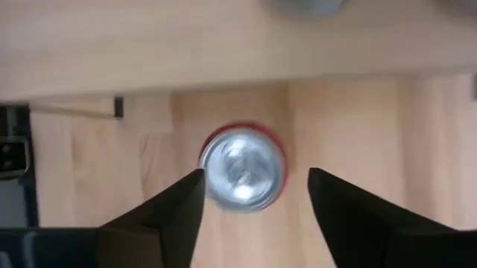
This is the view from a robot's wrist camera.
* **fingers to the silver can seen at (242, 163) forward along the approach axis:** 1.9 in
